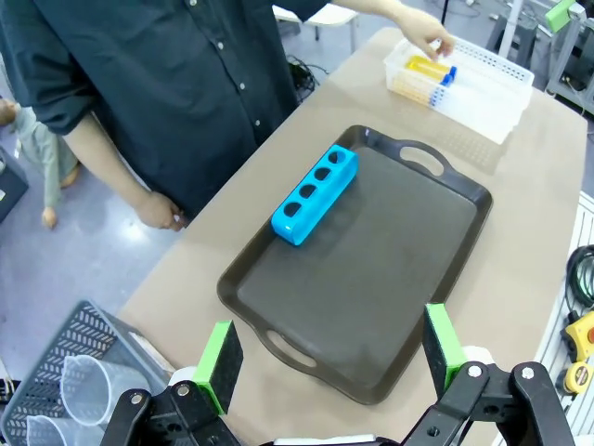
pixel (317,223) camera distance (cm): 53
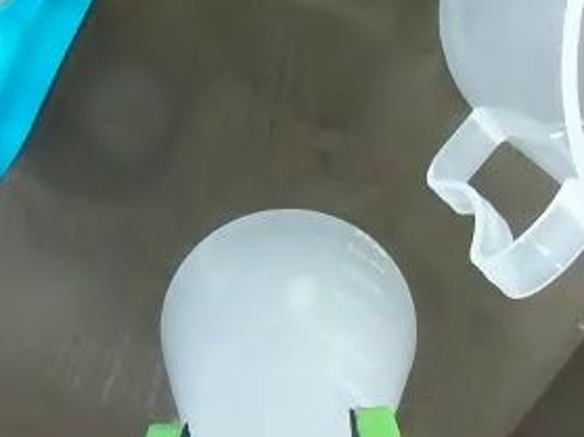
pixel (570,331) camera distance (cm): 27
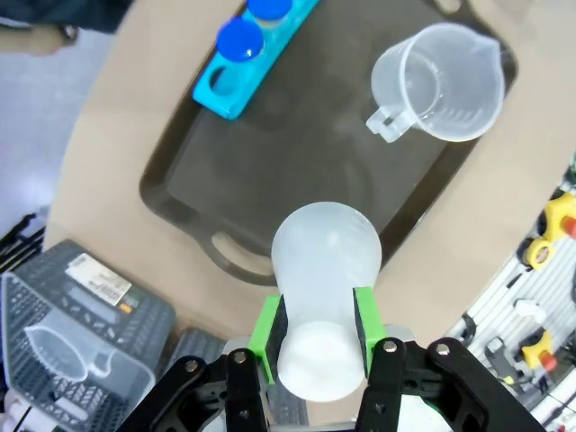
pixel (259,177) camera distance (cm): 36
